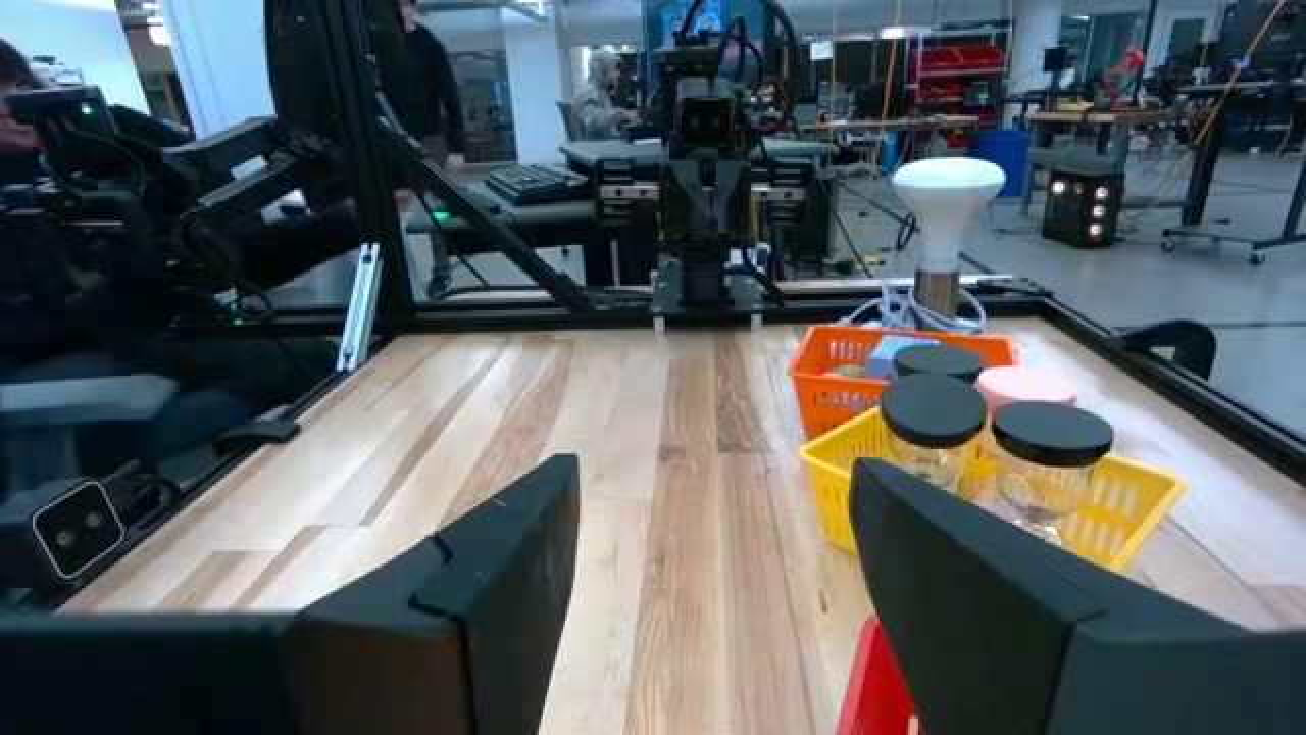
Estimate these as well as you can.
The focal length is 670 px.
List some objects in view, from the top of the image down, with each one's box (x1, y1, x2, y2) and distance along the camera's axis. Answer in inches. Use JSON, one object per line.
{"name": "red plastic bin", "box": [920, 45, 1006, 74], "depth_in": 147.8}
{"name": "blue bin", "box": [969, 131, 1031, 198], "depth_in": 163.3}
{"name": "white lamp", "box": [892, 157, 1006, 316], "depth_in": 22.4}
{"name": "black keyboard", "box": [486, 165, 592, 206], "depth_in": 48.8}
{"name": "black speaker", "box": [1041, 169, 1124, 247], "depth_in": 148.5}
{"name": "orange plastic basket", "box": [790, 325, 1016, 441], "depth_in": 18.4}
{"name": "glass jar", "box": [894, 345, 984, 384], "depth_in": 13.9}
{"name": "pink round lid", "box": [975, 365, 1077, 412], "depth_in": 12.8}
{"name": "glass jar", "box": [880, 374, 986, 492], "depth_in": 11.7}
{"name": "glass jar", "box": [994, 402, 1114, 545], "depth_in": 10.7}
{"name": "yellow plastic basket", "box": [800, 408, 1186, 572], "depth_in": 13.1}
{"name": "black speaker", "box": [0, 478, 127, 588], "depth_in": 14.2}

